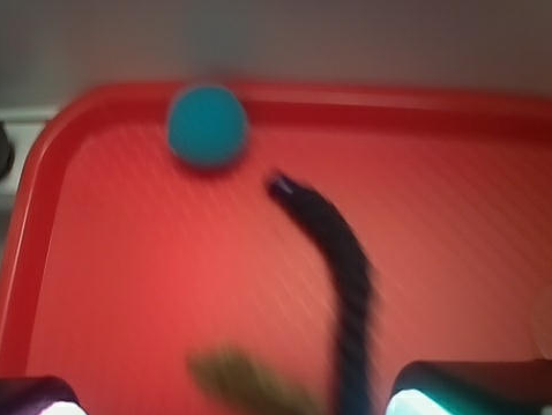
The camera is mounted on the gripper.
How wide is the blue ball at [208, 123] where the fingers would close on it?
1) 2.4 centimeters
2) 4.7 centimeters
2) 4.7 centimeters

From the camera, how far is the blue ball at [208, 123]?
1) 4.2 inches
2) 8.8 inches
2) 8.8 inches

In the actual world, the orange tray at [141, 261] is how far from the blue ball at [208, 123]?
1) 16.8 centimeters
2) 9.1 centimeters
2) 9.1 centimeters

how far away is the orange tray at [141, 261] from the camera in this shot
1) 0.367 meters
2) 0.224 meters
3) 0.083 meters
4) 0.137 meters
2) 0.224 meters

